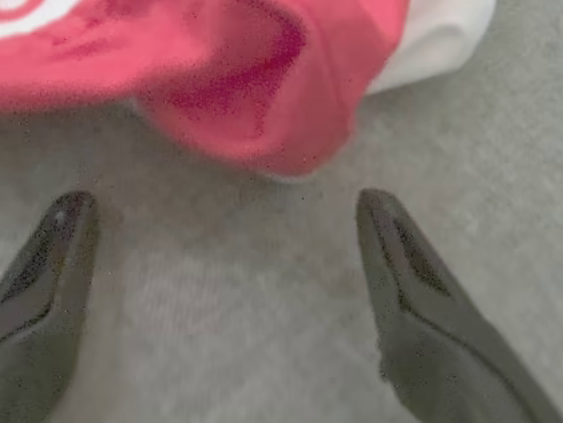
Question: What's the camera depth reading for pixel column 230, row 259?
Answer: 10.2cm

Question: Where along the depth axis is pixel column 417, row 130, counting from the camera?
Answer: 14.3cm

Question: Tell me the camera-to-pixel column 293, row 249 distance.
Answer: 10.8cm

